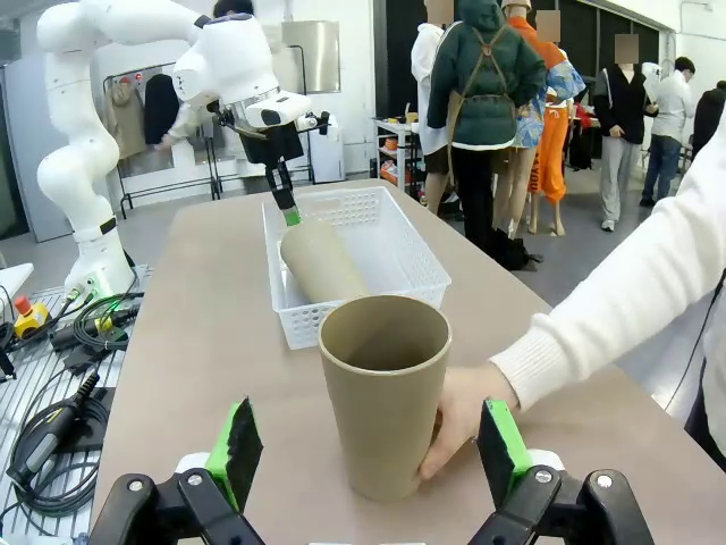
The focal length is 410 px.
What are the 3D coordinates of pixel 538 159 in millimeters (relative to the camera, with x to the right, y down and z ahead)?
(1217, -894, 2618)

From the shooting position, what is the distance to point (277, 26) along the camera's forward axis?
3.309m

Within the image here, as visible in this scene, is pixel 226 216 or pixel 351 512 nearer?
pixel 351 512

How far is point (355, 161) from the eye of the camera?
164.85 inches

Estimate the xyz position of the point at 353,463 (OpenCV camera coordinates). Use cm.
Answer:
(-0.8, 13.3, 29.2)

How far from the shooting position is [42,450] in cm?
44.3

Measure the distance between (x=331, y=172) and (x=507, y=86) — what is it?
2433 mm

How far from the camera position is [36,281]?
8.377ft

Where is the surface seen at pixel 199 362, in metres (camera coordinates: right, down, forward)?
(-0.205, 0.094, 0.478)

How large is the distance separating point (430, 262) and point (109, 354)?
641 mm

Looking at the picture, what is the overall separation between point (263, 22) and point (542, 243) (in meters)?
3.163

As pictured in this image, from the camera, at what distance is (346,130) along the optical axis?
399.9 centimetres

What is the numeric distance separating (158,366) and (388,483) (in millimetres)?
337

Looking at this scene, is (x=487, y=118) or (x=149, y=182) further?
(x=149, y=182)

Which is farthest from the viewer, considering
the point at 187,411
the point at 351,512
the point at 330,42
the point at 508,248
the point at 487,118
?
the point at 330,42

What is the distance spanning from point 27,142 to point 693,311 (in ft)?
18.307

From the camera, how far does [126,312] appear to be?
0.810 meters

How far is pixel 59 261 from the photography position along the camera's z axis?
9.348 feet

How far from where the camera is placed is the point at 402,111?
411.9 cm

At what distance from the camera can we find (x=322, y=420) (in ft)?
1.305

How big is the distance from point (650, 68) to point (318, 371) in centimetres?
624.1

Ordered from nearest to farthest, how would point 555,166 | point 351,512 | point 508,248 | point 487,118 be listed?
point 351,512
point 487,118
point 508,248
point 555,166

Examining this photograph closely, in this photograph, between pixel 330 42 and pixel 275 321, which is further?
pixel 330 42
